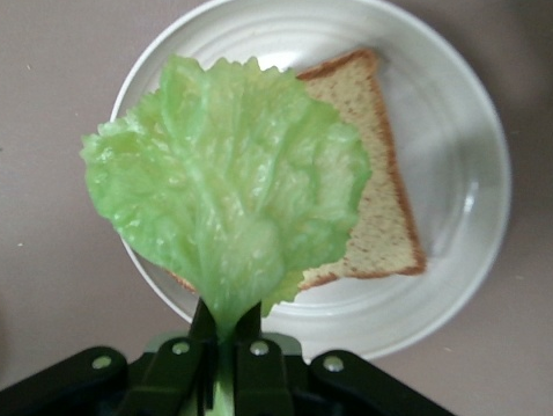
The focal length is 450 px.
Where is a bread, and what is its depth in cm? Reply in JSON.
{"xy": [384, 248], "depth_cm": 22.2}
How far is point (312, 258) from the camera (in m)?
0.145
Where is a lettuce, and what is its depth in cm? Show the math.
Position in the image: (230, 179)
Endpoints: (154, 91), (314, 265)
Size in the image = sqrt((314 - 154)**2 + (265 - 91)**2) = 236 px
Real size ~ 7.8 cm
Distance from the camera = focal length * real size / size in the image = 450 * 7.8 / 236 = 14.9 cm
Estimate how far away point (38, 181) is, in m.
0.284
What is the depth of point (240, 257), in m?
0.140
